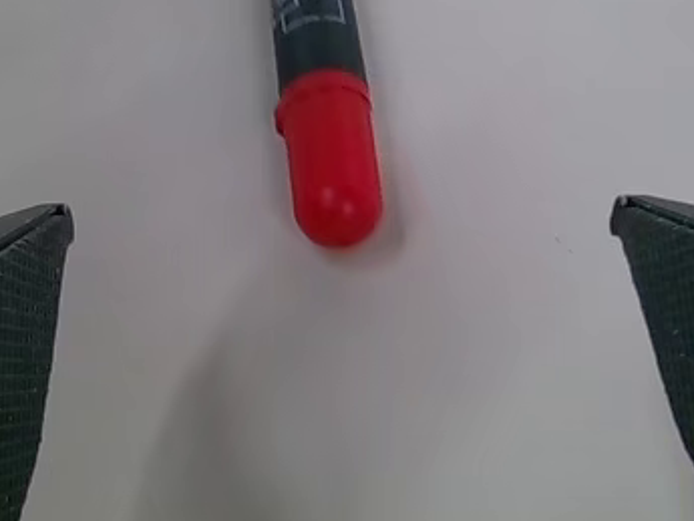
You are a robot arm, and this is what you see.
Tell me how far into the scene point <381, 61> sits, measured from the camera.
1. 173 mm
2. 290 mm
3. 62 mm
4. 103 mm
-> 1. 173 mm
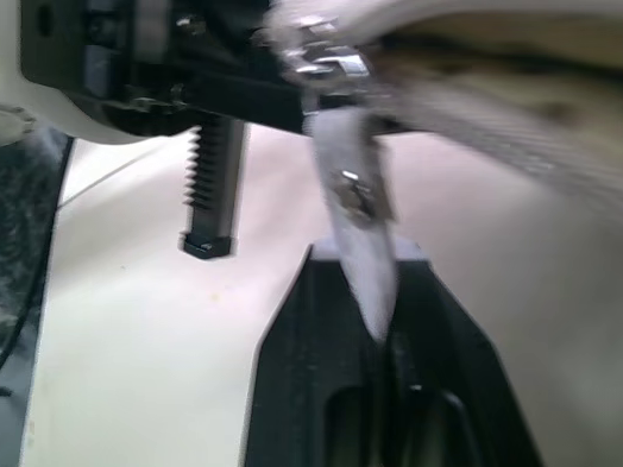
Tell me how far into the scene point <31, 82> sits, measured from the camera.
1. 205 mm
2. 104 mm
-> 2. 104 mm
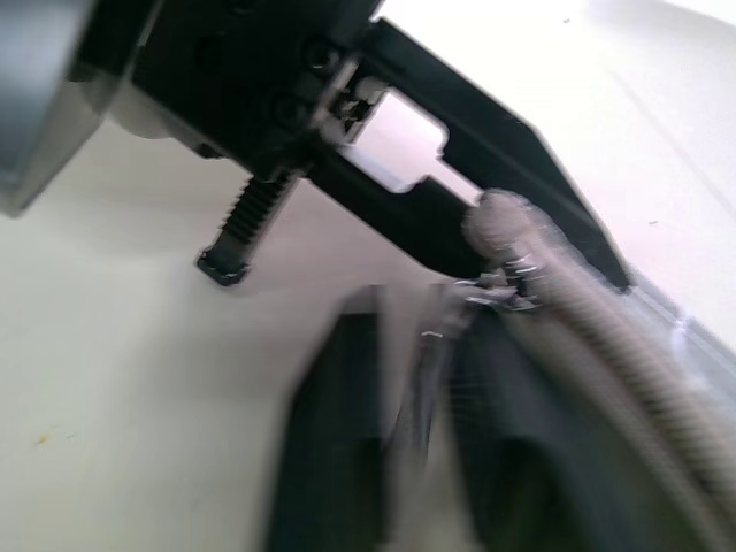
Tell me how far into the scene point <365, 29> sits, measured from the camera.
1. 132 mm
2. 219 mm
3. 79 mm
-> 3. 79 mm
